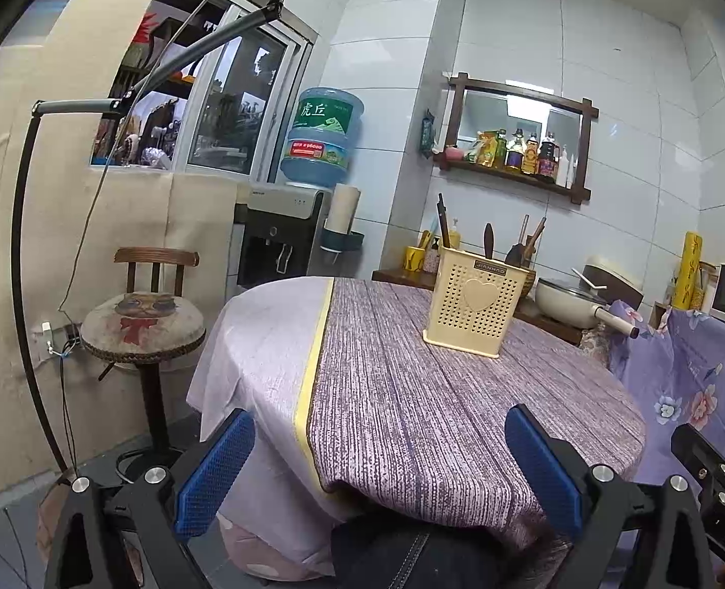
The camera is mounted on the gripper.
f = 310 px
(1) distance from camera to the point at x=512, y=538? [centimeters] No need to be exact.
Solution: 18 cm
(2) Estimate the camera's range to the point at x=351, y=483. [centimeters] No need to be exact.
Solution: 20 cm
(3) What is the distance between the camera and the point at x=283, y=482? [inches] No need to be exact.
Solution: 10 in
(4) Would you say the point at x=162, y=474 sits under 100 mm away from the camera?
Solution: yes
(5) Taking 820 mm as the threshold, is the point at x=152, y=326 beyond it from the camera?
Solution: no
